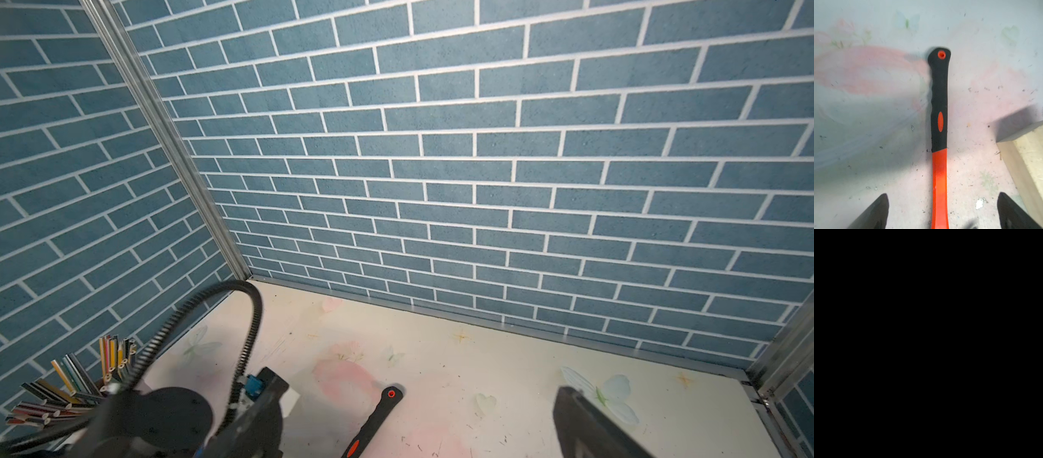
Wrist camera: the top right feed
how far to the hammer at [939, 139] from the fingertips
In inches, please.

3.2 inches

